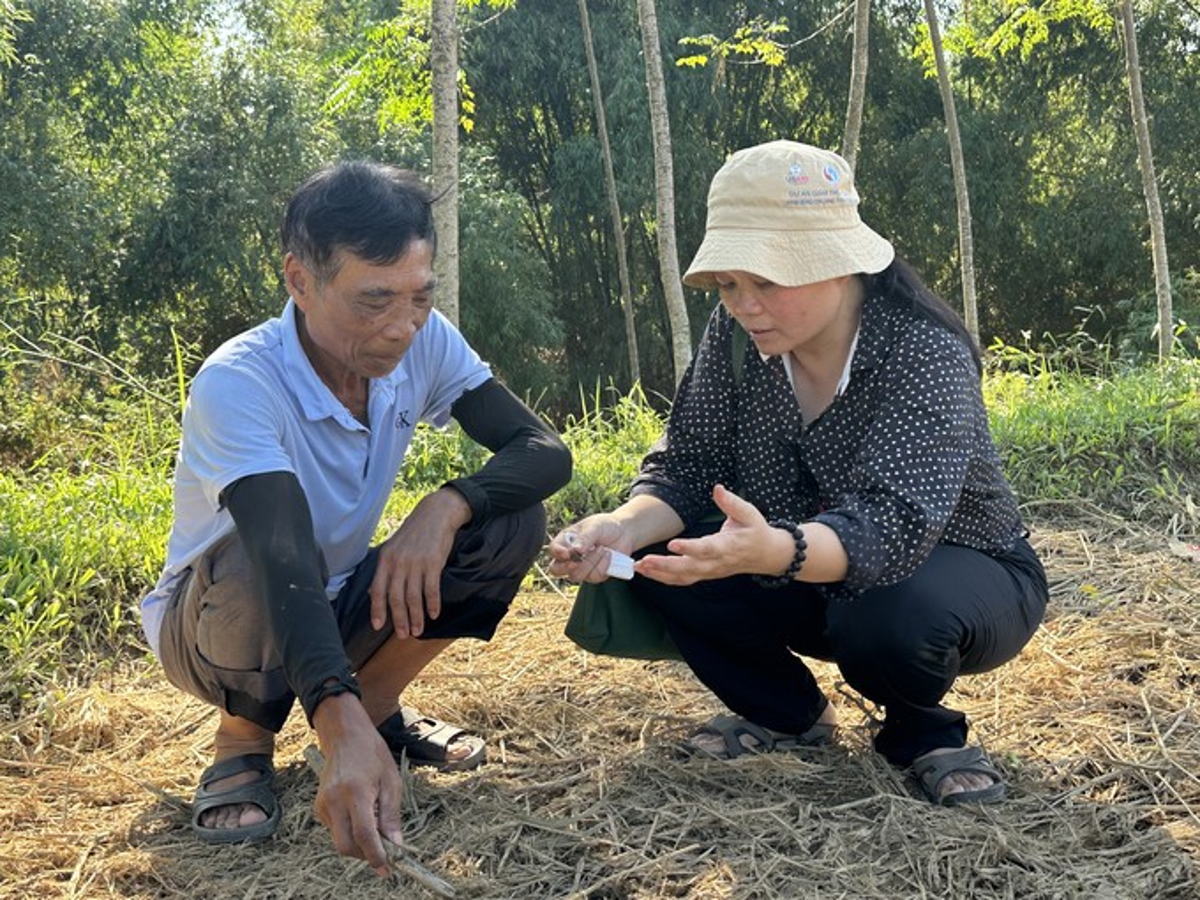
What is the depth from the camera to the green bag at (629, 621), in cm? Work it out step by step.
Opposite edges: (565, 634), (678, 650)
Actual size across the line of sight: about 21.3 cm
Size in pixels = sqrt((678 - 565)^2 + (650 - 634)^2) = 114 px
Focal length: about 1260 px
Distance = focal length * actual size / size in pixels = 1260 * 21.3 / 114 = 235.4 cm
